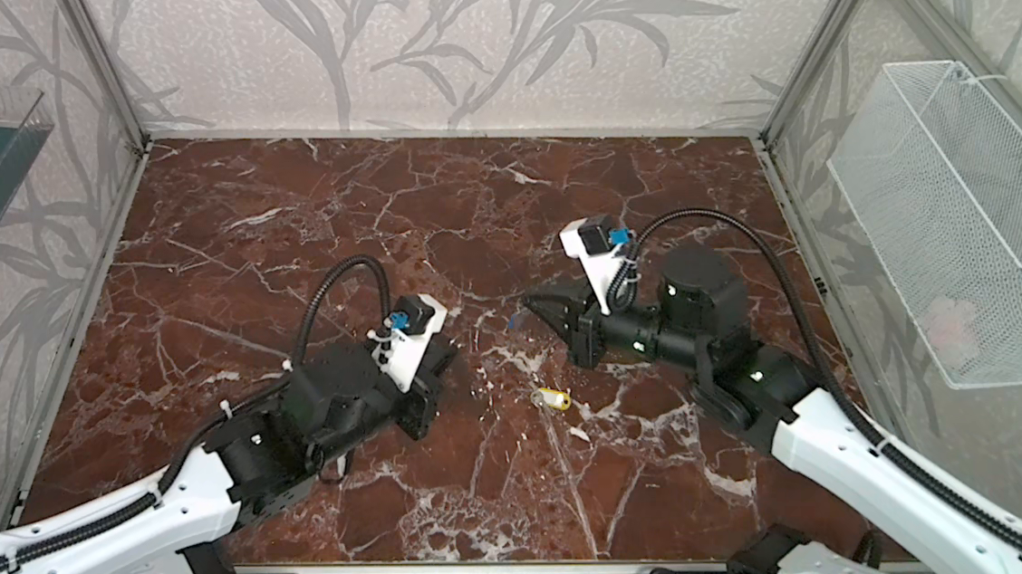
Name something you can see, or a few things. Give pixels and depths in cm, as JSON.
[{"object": "white wire mesh basket", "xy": [1018, 299], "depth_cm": 62.1}, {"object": "pink object in basket", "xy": [948, 320], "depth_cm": 75.8}]
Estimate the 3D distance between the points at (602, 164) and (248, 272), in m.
0.64
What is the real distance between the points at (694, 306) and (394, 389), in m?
0.29
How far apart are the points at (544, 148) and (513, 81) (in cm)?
13.4
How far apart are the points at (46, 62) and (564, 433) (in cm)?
92.4
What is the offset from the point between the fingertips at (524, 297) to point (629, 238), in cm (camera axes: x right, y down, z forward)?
8.5, -7.3, -10.6
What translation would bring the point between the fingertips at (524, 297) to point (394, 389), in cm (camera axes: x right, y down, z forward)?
-14.1, 7.9, -8.2
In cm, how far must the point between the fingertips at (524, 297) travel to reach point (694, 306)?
20.4
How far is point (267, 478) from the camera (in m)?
0.56
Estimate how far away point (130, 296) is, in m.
1.02
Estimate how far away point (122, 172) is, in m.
1.24
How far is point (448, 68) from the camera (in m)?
1.18
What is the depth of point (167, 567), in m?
0.62
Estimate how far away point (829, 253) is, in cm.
112.5
